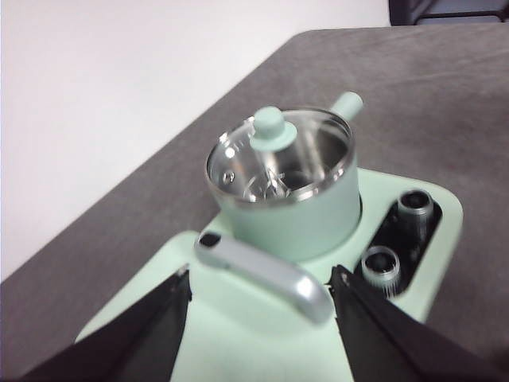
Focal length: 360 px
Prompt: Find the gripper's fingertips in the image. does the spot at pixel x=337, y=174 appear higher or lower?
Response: Higher.

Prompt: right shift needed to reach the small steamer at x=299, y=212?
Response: Yes.

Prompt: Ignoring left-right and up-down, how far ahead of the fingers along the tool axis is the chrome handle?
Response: 5.7 inches.

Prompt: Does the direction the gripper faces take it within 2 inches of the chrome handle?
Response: No.

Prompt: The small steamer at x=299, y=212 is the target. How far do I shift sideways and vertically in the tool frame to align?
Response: Right: 1.4 inches, down: 2.4 inches.

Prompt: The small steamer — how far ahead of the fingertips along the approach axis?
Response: 7.7 inches.

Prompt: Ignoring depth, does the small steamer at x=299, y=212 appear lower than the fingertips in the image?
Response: No.

